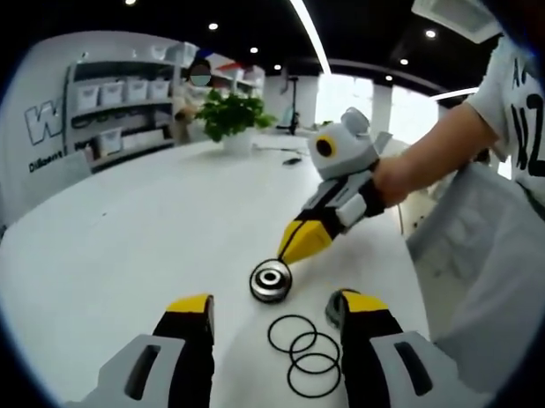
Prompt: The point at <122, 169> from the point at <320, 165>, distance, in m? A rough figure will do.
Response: 0.86

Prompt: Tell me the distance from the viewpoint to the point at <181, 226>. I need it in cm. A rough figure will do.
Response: 28

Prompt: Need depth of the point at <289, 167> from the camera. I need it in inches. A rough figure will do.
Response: 25

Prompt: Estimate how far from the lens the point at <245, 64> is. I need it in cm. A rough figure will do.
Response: 345

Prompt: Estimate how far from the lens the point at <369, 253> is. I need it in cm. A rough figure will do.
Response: 24

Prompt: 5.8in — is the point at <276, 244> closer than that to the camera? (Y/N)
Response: N

